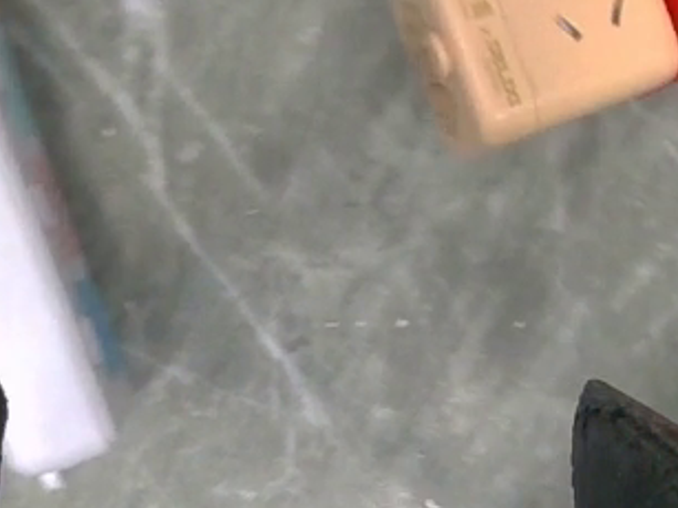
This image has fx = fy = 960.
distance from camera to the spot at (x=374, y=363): 36 centimetres
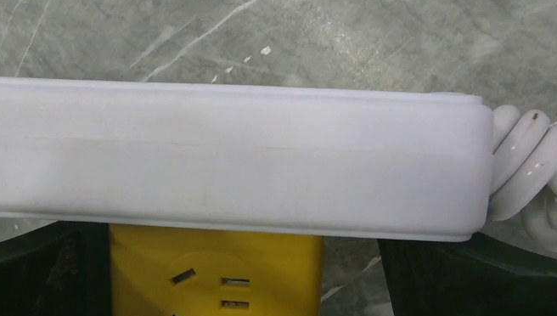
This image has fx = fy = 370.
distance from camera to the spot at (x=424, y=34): 14 centimetres
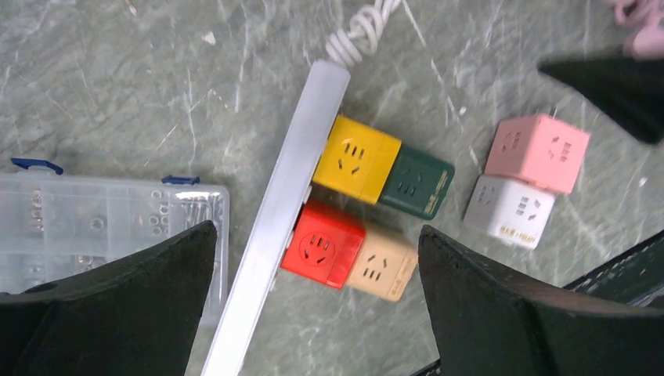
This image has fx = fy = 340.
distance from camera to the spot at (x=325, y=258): 30 centimetres
